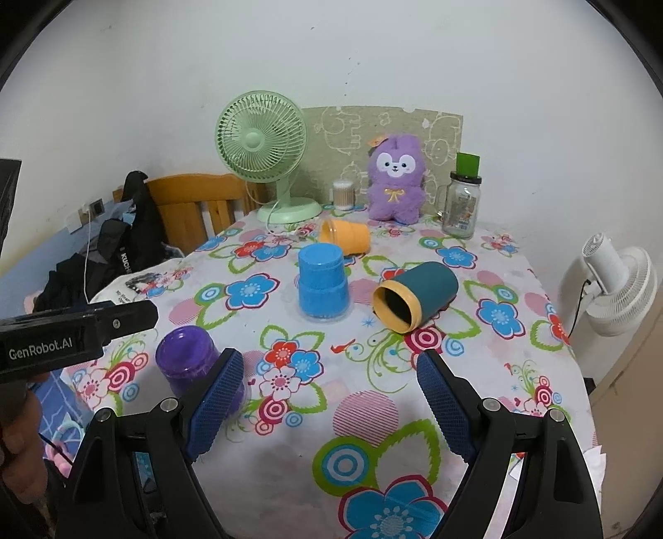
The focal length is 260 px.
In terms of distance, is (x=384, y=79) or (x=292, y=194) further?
(x=292, y=194)

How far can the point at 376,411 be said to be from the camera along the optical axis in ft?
0.689

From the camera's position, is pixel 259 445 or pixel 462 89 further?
pixel 462 89

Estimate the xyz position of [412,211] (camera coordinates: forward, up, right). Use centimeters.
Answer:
(55.5, 16.9, 19.3)

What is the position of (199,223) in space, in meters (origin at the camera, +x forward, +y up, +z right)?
(0.873, 0.234, -0.503)

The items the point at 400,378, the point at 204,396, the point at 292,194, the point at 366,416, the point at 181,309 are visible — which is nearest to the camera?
the point at 204,396

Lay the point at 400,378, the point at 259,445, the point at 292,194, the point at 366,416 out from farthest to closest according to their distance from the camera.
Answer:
the point at 292,194
the point at 400,378
the point at 366,416
the point at 259,445

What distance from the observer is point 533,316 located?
0.290 m

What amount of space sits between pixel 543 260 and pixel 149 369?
0.951 meters

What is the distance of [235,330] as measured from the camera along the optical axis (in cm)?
30.5

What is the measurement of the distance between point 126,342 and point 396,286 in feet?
1.239

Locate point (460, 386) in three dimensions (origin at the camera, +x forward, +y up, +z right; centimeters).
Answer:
(8.0, -3.8, 4.9)

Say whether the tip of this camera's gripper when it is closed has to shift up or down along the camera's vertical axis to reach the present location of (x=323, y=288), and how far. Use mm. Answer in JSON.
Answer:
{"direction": "up", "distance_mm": 32}

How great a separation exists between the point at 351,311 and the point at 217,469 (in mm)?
243

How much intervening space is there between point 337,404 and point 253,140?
49.9 centimetres

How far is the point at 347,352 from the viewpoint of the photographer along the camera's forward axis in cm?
27.2

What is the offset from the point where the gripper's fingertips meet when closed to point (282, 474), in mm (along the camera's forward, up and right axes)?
(32, -117, -39)

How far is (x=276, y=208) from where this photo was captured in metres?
0.631

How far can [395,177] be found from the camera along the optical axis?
1.744ft

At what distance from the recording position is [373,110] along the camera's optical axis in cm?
53.4

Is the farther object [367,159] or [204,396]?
[367,159]

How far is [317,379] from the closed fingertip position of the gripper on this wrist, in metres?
0.130

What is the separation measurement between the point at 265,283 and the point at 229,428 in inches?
9.30

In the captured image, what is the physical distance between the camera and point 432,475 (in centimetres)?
15.1

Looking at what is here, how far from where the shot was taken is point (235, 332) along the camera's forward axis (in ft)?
0.991

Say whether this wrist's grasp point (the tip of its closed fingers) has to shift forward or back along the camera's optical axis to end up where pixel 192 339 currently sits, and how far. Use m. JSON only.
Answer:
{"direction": "forward", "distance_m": 0.056}

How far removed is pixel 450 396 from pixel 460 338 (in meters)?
0.231
